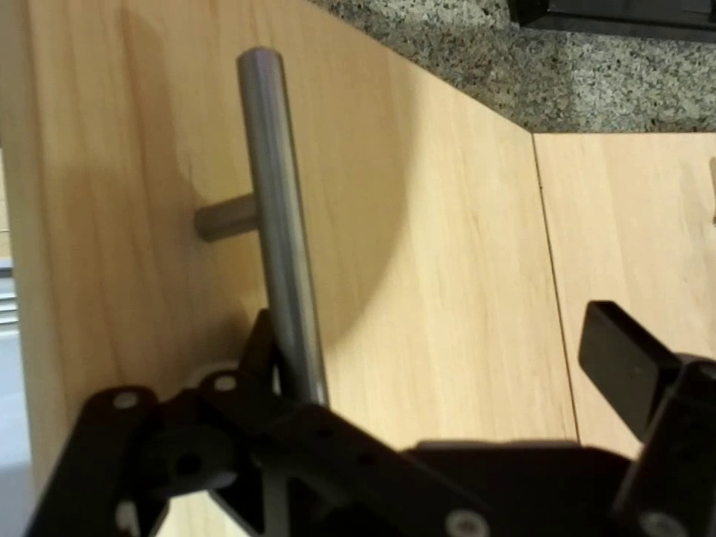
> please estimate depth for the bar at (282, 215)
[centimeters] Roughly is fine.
13
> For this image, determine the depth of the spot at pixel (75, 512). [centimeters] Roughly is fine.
8
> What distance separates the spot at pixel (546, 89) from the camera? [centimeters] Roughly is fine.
88
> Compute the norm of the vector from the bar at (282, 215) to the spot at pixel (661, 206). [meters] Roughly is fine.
0.48
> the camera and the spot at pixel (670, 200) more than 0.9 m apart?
No.
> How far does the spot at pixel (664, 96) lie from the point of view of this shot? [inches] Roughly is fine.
39
